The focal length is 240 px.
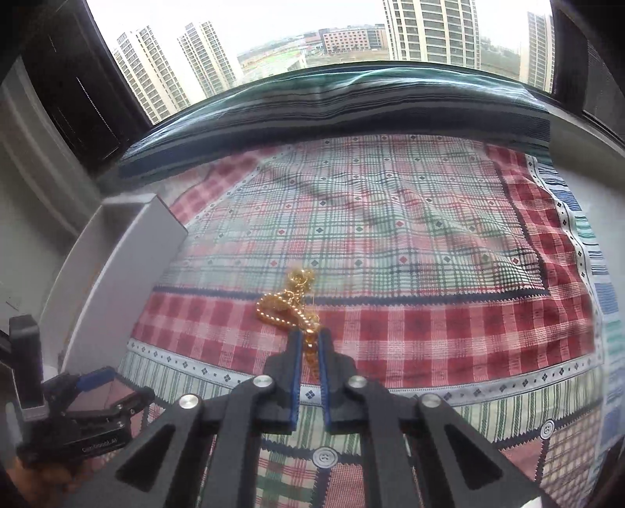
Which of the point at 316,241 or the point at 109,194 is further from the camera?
the point at 109,194

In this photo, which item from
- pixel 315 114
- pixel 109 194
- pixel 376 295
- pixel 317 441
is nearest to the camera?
pixel 317 441

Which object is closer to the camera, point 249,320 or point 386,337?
point 386,337

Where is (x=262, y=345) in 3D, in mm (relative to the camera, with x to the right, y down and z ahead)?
(-48, 80, 245)

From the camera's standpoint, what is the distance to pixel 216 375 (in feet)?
0.78

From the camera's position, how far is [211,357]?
9.85 inches

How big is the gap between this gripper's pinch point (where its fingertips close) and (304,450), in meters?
0.14

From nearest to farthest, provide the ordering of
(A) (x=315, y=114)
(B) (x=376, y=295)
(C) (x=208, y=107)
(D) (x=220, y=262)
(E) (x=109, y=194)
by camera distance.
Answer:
(B) (x=376, y=295) → (D) (x=220, y=262) → (A) (x=315, y=114) → (C) (x=208, y=107) → (E) (x=109, y=194)

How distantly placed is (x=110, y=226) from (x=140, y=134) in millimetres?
368

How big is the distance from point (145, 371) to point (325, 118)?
51.4 centimetres

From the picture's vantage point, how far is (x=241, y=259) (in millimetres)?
315

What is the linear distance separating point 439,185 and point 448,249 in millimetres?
117

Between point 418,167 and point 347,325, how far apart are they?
272mm

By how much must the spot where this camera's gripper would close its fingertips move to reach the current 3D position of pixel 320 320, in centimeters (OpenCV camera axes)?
(1.1, 1.5, 11.5)

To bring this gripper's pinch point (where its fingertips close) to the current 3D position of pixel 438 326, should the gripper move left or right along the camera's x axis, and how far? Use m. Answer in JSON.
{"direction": "right", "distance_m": 0.127}

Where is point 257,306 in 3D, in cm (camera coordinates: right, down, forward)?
(-5.8, 4.2, 27.0)

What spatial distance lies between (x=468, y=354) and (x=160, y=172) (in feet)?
2.54

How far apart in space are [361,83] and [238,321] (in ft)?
1.43

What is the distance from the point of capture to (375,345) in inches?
8.41

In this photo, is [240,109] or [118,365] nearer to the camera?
[118,365]

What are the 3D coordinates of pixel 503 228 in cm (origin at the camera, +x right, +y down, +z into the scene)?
(25.6, -5.5, 23.4)

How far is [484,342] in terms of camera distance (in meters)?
0.18

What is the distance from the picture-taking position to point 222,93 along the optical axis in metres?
0.48

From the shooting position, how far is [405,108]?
0.34 metres

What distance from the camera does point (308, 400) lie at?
202 mm

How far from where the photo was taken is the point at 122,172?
22.17 inches

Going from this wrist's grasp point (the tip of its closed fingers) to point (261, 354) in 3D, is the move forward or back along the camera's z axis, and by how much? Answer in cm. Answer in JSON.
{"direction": "forward", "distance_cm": 11.1}
